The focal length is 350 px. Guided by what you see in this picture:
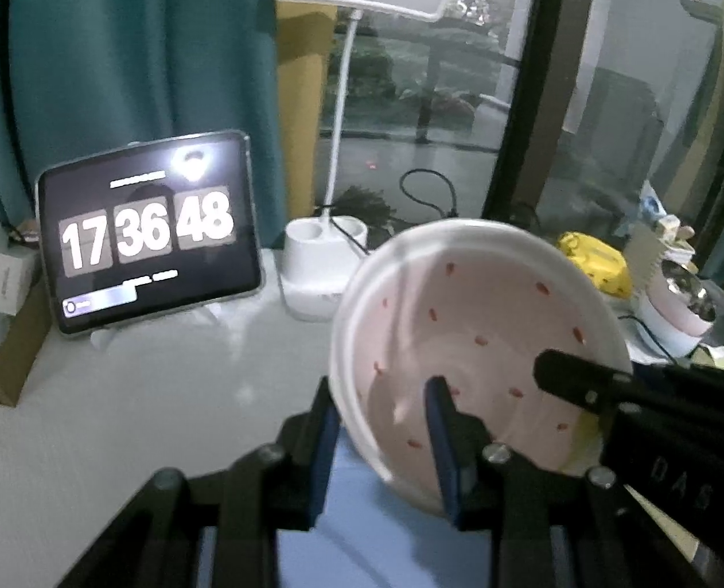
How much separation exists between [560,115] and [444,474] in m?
0.591

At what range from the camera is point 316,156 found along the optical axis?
0.377 m

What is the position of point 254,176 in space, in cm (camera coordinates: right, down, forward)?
(-12.1, -13.2, 36.8)

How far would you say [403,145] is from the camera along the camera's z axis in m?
0.524

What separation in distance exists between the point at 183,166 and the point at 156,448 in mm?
270

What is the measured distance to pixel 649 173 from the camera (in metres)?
0.605

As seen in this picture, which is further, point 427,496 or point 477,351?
point 477,351

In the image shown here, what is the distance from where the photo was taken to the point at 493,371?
6.51 inches

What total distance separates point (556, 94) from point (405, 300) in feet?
1.686

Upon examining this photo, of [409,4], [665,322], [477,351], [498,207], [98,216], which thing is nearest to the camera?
[477,351]

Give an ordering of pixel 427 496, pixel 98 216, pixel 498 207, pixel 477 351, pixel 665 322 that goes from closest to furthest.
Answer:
pixel 427 496 → pixel 477 351 → pixel 98 216 → pixel 665 322 → pixel 498 207

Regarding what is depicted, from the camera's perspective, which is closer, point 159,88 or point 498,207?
point 159,88

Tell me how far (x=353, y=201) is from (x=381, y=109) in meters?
0.163

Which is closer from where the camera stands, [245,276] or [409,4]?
[409,4]

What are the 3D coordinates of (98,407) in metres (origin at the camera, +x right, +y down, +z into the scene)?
(-0.241, 0.101, 0.241)

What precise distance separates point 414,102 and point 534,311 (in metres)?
0.440

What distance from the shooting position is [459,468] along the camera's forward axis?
73 millimetres

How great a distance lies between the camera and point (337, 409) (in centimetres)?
10.3

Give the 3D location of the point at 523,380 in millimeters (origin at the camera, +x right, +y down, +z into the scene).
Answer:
(81, 43, 160)

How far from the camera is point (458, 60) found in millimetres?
437

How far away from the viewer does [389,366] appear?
15.4 cm

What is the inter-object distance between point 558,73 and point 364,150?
342mm

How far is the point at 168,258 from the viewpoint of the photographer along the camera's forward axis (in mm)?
322
